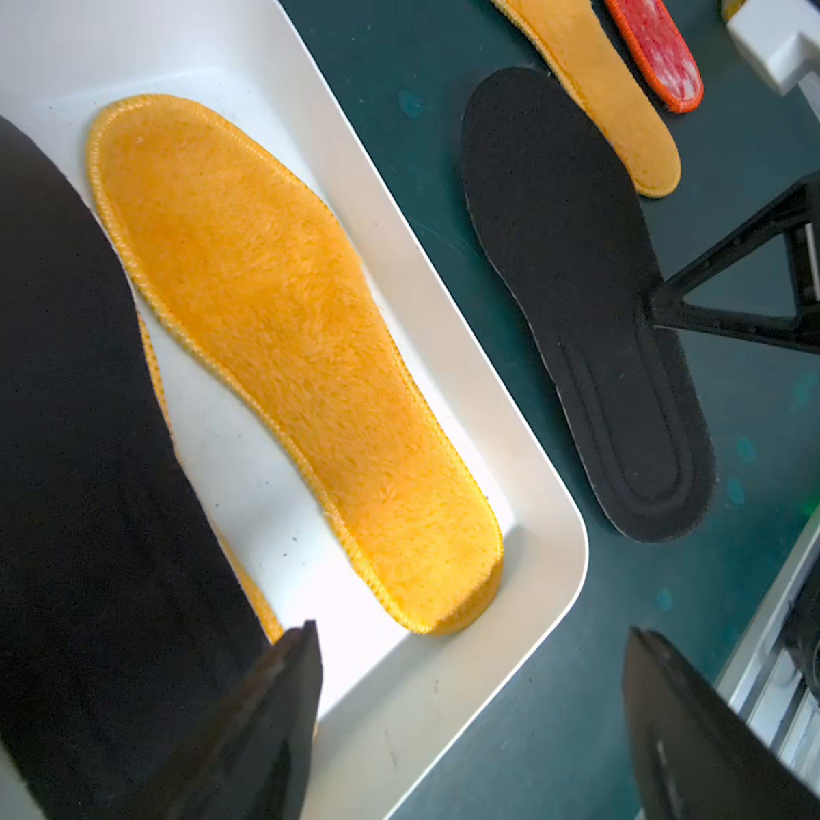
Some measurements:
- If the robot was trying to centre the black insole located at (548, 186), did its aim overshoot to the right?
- no
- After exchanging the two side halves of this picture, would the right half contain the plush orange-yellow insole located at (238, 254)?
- yes
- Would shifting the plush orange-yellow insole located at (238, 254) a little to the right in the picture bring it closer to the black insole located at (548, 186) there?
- yes
